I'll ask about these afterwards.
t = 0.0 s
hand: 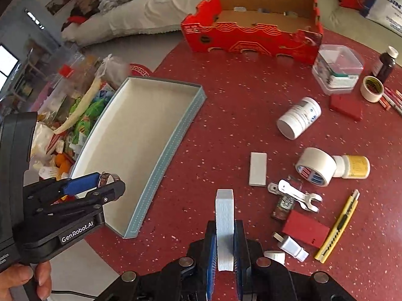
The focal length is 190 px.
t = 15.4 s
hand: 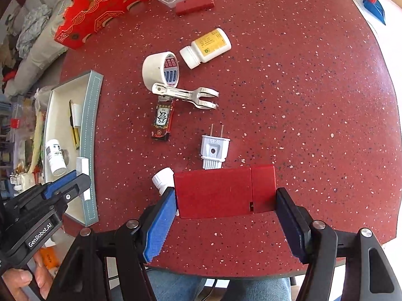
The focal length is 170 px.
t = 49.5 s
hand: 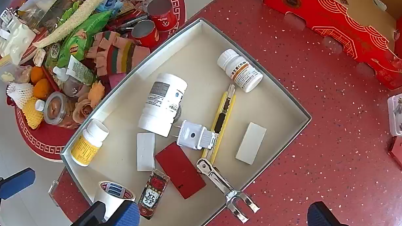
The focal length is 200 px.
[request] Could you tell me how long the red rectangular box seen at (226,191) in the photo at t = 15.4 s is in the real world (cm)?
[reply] 6.6
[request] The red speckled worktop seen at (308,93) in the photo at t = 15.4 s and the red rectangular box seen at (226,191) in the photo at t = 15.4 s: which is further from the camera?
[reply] red speckled worktop
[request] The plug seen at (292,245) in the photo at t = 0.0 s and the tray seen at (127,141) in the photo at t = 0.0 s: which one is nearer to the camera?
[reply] plug
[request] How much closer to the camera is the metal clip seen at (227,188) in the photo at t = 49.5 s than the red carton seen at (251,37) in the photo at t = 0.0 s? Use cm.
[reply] 7.8
